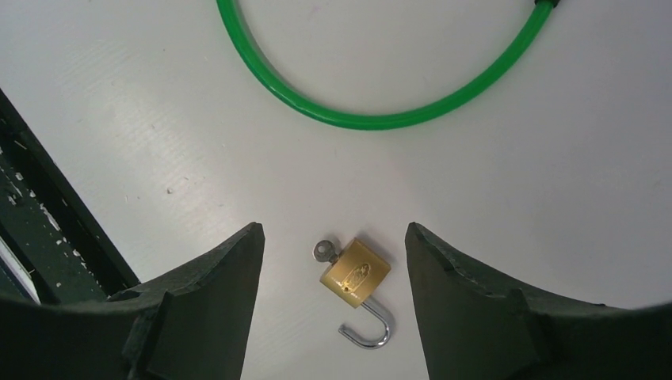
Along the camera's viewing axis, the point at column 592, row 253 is 29.3 cm out.
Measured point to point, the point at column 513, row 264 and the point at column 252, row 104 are 26.3 cm apart.
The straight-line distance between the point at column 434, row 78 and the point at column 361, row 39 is 6.8 cm.
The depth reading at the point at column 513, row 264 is 29.5 cm.
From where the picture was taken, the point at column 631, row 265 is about 29.4 cm away.
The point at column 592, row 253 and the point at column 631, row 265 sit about 3.6 cm from each other.
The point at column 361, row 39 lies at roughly 27.9 cm from the camera.
